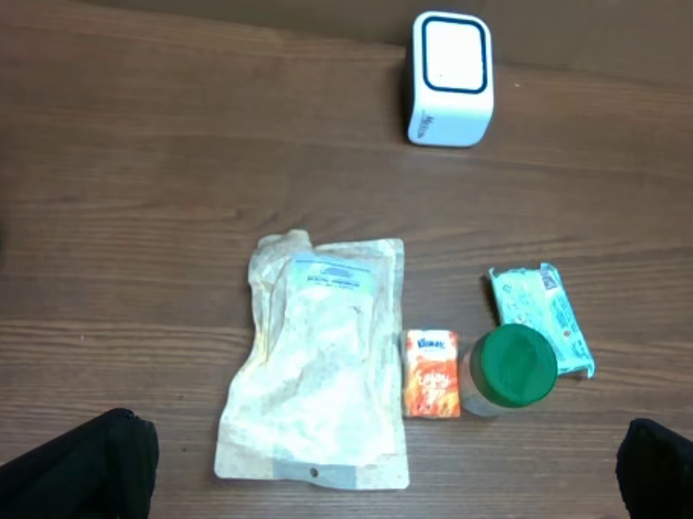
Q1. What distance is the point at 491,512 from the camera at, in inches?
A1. About 16.4 inches.

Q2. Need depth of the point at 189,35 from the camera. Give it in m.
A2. That's 0.585 meters.

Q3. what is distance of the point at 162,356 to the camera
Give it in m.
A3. Looks like 0.437 meters.

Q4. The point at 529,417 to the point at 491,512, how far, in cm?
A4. Looks like 9.2 centimeters.

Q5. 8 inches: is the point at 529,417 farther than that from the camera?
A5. Yes

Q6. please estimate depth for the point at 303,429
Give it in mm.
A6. Around 403 millimeters.

